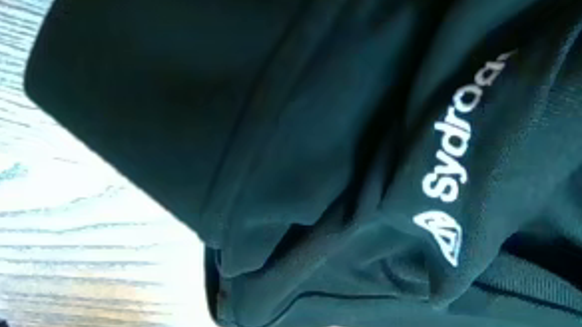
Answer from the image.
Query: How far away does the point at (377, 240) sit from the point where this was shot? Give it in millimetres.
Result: 182 mm
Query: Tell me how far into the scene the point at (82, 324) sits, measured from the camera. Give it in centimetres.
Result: 27.4 cm
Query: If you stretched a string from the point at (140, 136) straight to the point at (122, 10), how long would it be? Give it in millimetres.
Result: 32 mm
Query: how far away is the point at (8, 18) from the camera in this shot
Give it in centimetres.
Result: 18.6 cm
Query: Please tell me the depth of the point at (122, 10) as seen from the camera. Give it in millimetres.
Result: 164 mm
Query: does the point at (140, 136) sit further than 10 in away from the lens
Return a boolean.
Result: false
